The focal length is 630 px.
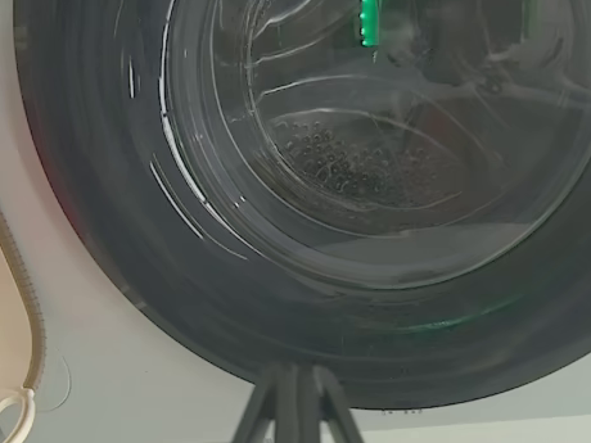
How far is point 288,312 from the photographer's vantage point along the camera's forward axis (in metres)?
0.50

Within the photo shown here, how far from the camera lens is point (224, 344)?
0.48 m

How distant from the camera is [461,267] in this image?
0.49m

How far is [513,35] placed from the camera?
0.46 meters

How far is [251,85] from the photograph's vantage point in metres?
0.50

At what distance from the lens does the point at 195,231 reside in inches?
19.15

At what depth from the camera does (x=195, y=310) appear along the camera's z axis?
487mm

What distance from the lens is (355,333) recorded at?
1.619 ft
